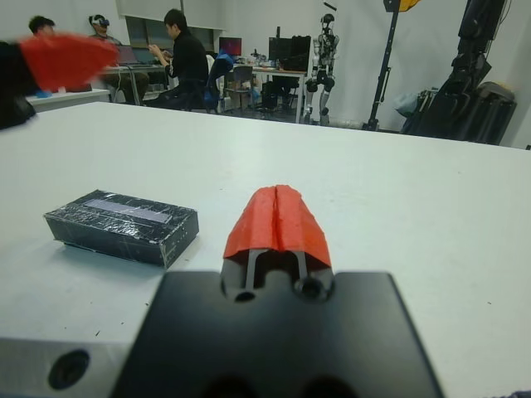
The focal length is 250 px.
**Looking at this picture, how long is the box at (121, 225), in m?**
Approx. 0.12 m.

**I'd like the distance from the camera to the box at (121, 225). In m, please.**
Approx. 0.20 m.

